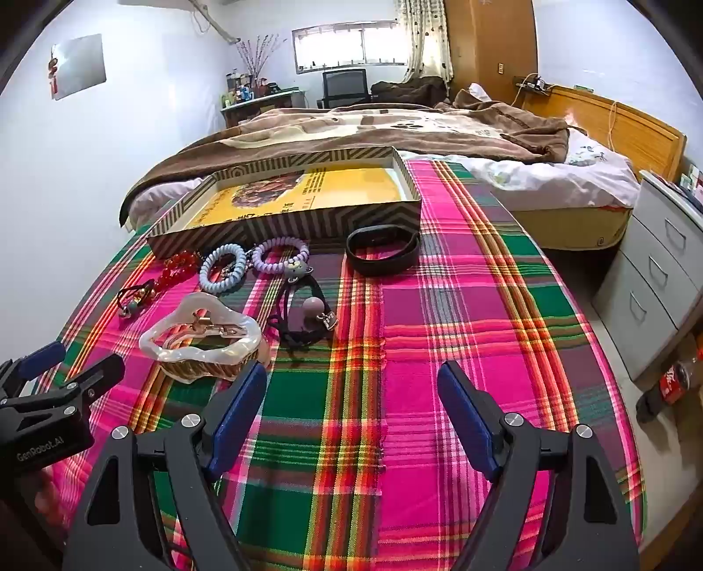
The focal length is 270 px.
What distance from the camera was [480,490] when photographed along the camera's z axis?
0.096 metres

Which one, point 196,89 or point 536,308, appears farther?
point 196,89

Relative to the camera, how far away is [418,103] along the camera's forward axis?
6.007 feet

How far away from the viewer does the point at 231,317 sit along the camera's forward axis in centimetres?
15.5

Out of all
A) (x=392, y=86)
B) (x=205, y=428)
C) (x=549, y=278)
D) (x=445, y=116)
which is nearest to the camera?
(x=205, y=428)

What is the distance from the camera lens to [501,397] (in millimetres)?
131

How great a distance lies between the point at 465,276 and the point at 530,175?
23.93 inches

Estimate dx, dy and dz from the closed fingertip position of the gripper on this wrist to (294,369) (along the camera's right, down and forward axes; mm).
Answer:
(-35, 10, 32)

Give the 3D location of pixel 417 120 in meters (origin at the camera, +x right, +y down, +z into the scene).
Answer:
(0.334, -0.859, 1.101)

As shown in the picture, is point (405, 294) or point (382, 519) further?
point (405, 294)

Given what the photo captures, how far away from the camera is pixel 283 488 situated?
0.108 meters

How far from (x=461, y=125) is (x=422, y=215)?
1.157m

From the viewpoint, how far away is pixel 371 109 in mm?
1541

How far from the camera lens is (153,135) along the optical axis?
3.936 ft

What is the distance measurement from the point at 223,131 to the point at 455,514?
51.52 inches

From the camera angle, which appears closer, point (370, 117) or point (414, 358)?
point (414, 358)

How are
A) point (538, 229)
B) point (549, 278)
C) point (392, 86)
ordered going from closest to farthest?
point (549, 278) → point (538, 229) → point (392, 86)

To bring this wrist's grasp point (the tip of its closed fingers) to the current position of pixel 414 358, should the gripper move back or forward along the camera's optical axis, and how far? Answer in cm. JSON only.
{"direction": "forward", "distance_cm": 3.0}

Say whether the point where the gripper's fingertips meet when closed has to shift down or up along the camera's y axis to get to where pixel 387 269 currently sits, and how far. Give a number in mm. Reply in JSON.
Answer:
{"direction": "up", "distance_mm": 57}

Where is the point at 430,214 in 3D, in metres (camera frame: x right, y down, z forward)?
(0.091, -0.091, 0.285)

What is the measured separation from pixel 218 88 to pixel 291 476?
2.895 meters

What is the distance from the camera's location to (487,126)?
1.117m

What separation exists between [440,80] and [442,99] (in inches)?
8.15

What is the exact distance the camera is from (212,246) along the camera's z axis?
26.9cm

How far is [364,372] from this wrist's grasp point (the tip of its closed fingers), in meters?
0.029

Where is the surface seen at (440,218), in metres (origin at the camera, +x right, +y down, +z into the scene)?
(0.100, -0.085, 0.278)
